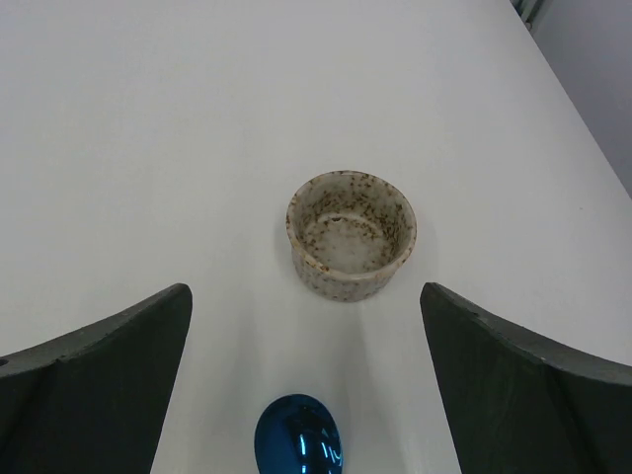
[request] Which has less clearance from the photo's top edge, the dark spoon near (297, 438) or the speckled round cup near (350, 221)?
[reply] The speckled round cup
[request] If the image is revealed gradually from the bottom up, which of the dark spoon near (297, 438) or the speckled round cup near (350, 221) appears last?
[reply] The speckled round cup
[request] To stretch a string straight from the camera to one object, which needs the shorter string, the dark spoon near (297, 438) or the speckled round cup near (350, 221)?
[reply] The dark spoon
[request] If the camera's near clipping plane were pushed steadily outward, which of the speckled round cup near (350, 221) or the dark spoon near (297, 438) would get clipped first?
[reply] The dark spoon
